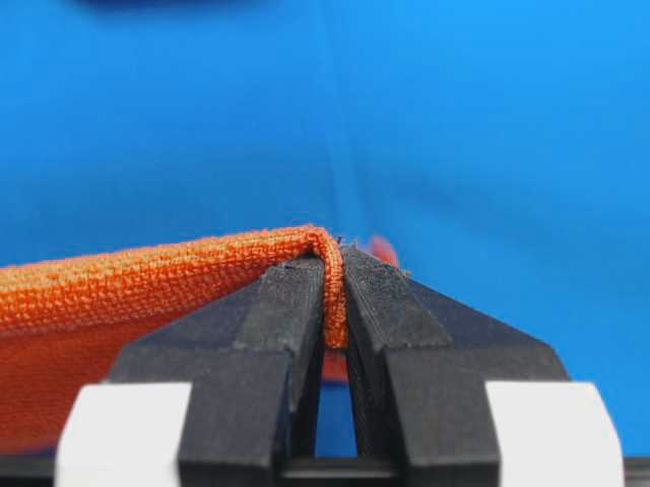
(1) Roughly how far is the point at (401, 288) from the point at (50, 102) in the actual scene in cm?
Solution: 25.7cm
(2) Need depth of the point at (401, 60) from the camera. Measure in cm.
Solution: 31.1cm
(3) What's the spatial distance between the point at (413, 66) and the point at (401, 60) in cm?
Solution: 0.7cm
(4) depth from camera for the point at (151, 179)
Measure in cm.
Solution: 28.5cm
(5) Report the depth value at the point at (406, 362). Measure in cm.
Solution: 7.7cm
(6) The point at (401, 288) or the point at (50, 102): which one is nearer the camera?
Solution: the point at (401, 288)
